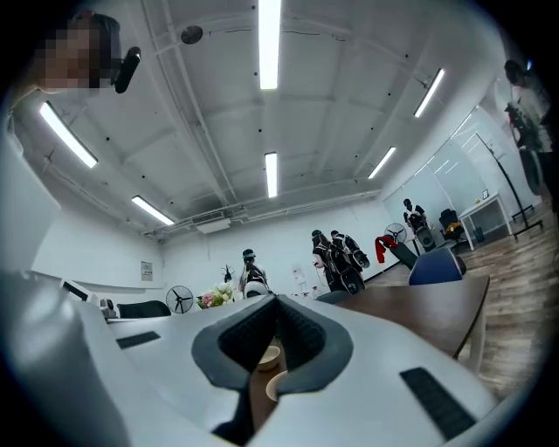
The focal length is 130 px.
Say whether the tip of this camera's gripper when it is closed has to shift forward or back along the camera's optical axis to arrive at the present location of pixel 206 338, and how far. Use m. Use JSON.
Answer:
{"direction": "back", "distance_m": 0.063}

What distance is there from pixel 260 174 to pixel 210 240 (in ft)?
7.995

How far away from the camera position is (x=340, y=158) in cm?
355.6

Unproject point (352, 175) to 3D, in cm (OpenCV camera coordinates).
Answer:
(261.8, -193.1, 420.7)

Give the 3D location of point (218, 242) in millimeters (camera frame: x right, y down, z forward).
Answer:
(-1802, 376, 3719)

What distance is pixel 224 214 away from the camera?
324.3 cm

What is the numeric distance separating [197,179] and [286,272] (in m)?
3.128

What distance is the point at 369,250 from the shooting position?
3.666 m

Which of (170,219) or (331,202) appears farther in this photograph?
(331,202)

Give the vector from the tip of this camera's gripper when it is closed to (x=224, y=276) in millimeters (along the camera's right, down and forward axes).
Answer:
(-1471, 1213, 3223)

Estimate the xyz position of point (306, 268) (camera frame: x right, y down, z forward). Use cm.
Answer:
(72.0, 105.1, 345.7)

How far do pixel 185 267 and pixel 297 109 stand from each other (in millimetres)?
4798

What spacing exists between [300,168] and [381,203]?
3571 millimetres

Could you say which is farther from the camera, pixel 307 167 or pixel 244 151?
pixel 307 167

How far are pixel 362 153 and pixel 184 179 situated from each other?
4.991 m

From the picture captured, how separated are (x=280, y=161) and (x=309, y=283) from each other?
10.574ft

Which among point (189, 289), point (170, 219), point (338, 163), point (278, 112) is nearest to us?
point (278, 112)

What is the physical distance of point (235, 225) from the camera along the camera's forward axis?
3943 millimetres

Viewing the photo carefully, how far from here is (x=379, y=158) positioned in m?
3.517

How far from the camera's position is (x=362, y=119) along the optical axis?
2.383 m

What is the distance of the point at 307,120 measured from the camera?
89.55 inches

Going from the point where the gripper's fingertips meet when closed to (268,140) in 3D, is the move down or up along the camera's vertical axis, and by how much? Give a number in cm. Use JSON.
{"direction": "up", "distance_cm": 192.4}

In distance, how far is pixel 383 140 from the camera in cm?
289.8

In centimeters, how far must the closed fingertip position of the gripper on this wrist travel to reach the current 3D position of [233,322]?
4.9

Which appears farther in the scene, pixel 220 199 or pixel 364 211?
pixel 364 211

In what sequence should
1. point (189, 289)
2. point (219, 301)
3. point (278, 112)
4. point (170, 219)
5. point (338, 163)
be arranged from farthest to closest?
point (338, 163) → point (189, 289) → point (170, 219) → point (278, 112) → point (219, 301)

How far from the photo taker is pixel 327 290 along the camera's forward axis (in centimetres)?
320.4
